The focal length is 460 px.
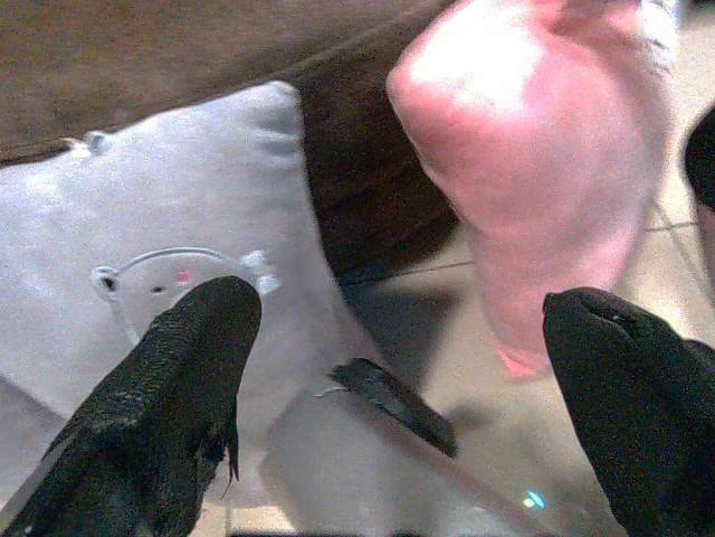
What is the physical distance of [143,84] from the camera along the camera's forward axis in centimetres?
25.6

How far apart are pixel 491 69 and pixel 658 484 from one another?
258 mm

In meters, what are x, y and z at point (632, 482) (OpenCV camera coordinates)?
(0.043, 0.033, 0.072)

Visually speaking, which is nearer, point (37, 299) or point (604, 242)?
point (37, 299)

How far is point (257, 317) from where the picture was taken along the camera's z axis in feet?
0.338

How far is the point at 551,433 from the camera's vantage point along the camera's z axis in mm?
499

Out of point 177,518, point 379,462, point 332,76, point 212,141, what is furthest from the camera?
point 332,76

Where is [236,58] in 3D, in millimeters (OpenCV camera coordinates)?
(-73, -125, 259)

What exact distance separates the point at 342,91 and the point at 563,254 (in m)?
0.206

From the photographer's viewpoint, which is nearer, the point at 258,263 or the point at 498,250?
the point at 258,263

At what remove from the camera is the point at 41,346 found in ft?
0.837

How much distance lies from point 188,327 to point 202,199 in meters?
0.165

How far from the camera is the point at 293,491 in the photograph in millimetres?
182

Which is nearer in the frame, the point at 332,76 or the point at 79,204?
the point at 79,204

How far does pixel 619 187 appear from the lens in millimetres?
330

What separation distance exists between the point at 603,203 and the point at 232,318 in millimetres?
322

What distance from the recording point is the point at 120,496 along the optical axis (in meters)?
0.057

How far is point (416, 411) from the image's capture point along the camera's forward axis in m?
0.217

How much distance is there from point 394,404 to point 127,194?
0.166 meters

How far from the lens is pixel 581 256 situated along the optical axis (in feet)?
1.170

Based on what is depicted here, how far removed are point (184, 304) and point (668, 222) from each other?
689 mm

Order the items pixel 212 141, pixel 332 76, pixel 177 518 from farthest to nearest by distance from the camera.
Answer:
pixel 332 76, pixel 212 141, pixel 177 518

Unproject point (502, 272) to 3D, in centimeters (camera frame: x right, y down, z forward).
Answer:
(11.7, -0.2, 37.9)
